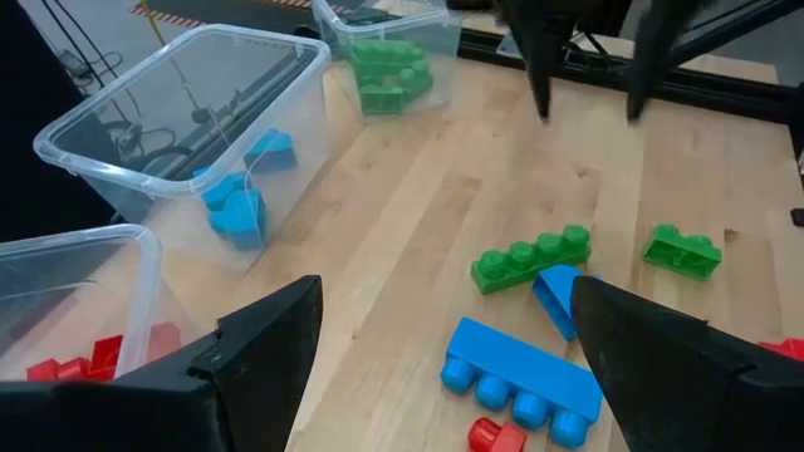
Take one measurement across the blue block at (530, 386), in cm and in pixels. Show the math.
Real size ≈ 12.7 cm
Opposite edges: (448, 345), (595, 418)
Apparent size = sqrt((595 - 448)^2 + (418 - 345)^2) = 164 px
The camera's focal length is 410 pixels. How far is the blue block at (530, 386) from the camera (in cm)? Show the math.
Depth = focal length * real size / apparent size = 410 * 12.7 / 164 = 31.8 cm
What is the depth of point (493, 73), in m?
0.699
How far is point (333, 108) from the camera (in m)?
0.639
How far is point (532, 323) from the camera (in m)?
0.403
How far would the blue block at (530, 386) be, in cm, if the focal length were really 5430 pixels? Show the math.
Depth = focal length * real size / apparent size = 5430 * 12.7 / 164 = 420.5 cm
